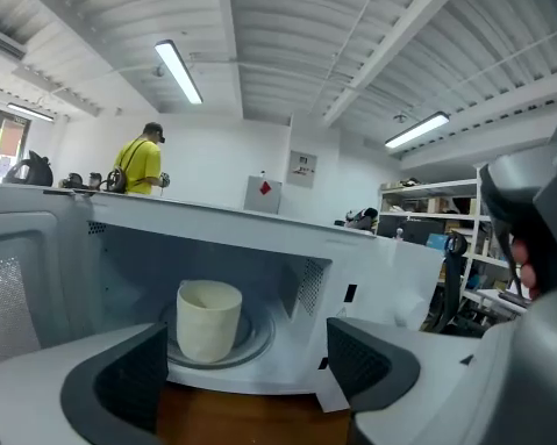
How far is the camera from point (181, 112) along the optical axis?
9.170 ft

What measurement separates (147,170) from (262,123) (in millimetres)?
2471

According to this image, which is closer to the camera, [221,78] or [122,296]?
[122,296]

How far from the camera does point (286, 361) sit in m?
0.207

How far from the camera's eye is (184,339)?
17.9 cm

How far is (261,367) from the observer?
19.5 centimetres

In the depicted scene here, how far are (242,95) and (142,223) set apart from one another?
10.575ft

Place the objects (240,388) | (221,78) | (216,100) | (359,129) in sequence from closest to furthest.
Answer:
(240,388)
(221,78)
(216,100)
(359,129)

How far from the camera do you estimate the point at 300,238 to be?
18.2 centimetres

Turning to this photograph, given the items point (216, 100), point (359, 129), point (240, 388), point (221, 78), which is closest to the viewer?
point (240, 388)

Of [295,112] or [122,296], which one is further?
[295,112]

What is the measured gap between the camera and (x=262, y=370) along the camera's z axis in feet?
0.631

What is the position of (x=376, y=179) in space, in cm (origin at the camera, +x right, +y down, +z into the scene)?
(201.8, -89.7, 344.6)

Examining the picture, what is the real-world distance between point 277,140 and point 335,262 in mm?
3376

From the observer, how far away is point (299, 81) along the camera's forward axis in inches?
85.61

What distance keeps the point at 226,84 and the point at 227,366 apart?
3177mm

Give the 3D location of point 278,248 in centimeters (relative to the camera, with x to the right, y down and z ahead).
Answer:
(0.0, 2.6, 17.8)

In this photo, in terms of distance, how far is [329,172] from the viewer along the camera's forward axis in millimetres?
3117

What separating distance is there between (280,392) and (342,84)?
8.665 feet

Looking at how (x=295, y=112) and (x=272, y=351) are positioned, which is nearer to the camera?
(x=272, y=351)

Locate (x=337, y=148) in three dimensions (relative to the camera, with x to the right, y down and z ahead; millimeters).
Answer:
(1111, -1376, 3133)

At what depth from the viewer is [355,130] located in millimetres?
3229

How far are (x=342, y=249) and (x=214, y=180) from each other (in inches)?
123.66
